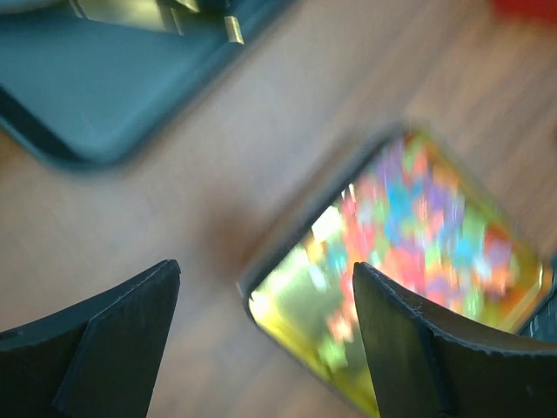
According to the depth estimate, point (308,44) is 25.1cm from the camera.
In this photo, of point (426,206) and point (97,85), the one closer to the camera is point (97,85).
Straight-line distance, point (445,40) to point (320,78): 11.0cm.
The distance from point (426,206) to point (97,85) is 26.3cm.
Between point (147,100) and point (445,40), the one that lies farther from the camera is point (445,40).
